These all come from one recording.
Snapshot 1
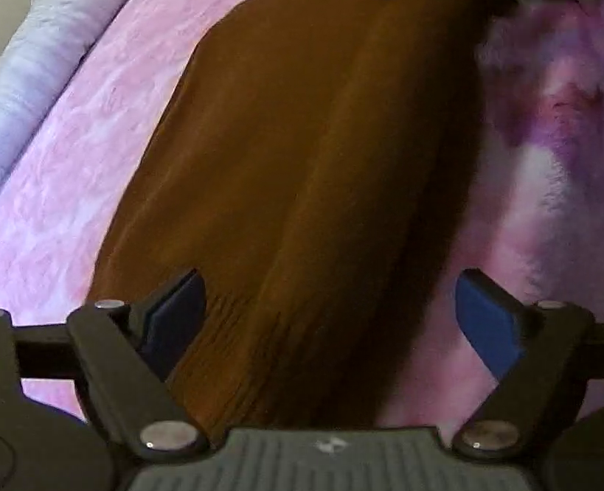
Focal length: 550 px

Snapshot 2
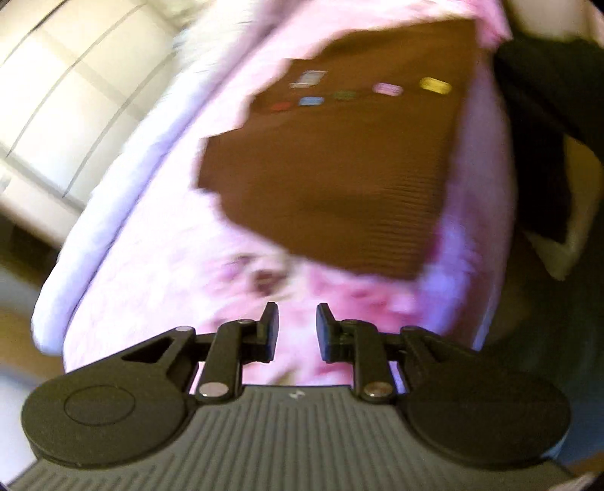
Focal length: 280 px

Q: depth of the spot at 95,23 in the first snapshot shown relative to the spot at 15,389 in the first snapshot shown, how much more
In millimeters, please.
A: 779 mm
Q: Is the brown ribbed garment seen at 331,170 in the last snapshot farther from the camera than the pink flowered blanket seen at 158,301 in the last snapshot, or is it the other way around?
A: the pink flowered blanket
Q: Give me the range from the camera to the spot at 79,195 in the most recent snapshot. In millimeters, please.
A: 1445 mm
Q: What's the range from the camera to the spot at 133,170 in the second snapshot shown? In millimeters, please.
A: 728 mm
